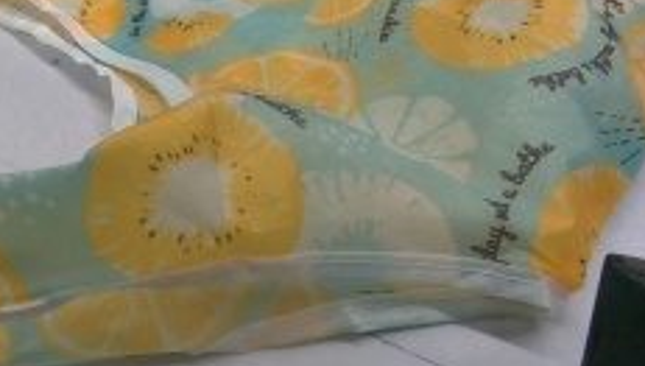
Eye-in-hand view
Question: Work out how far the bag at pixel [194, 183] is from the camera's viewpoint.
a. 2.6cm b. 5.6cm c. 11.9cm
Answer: c. 11.9cm

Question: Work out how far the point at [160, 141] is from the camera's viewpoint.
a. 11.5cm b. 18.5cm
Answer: a. 11.5cm

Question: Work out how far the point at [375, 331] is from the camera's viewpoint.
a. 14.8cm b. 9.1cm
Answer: a. 14.8cm

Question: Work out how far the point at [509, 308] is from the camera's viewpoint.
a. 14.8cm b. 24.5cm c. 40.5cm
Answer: a. 14.8cm

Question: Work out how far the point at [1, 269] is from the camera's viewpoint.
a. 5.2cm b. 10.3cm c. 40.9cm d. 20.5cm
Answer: b. 10.3cm

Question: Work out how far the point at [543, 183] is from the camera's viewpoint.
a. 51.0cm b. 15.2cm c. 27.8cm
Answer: b. 15.2cm

